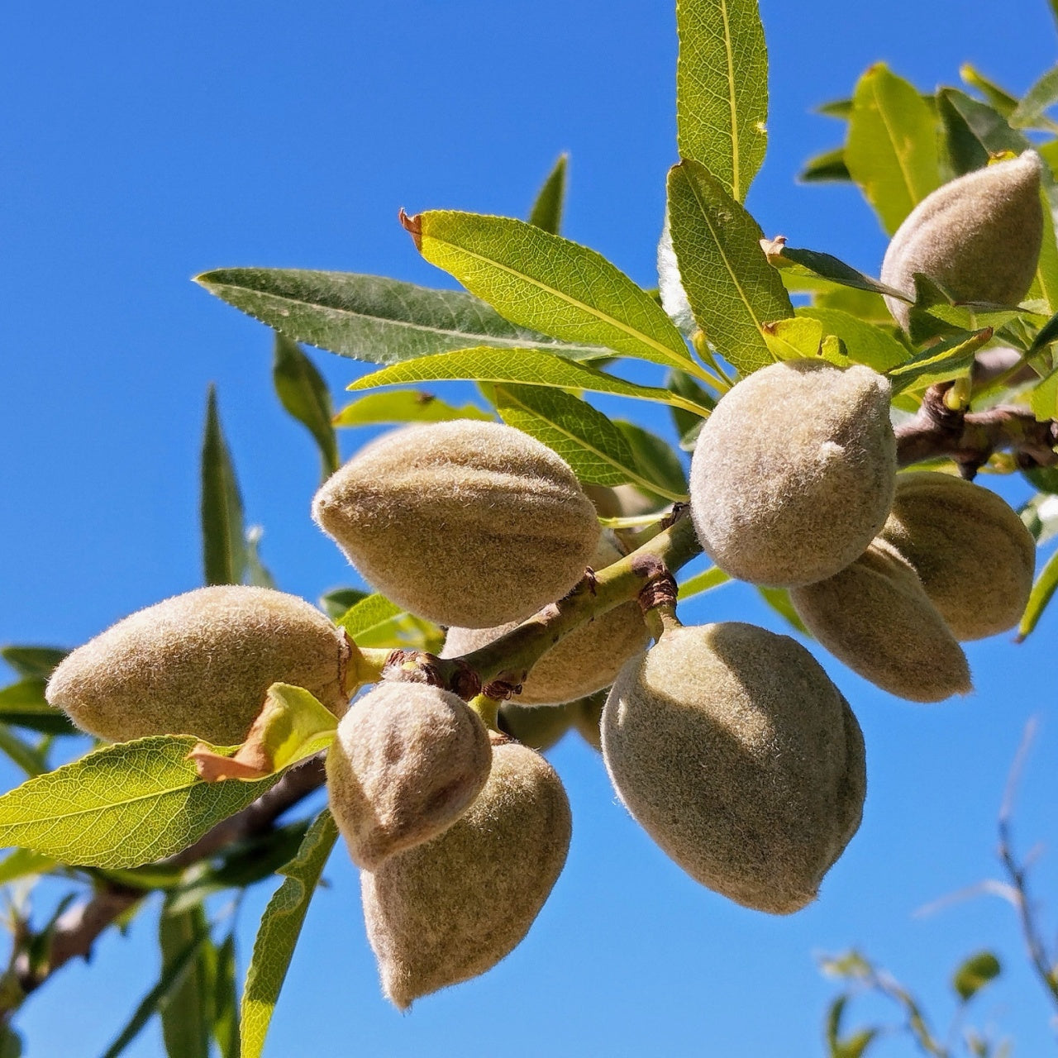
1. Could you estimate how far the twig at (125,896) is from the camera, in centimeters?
around 33 cm
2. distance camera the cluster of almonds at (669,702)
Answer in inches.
around 8 in
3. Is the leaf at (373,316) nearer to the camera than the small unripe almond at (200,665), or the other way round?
the small unripe almond
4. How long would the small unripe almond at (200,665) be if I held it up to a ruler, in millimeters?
around 34 mm
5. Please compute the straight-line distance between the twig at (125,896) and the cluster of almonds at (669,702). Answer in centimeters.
around 16 cm
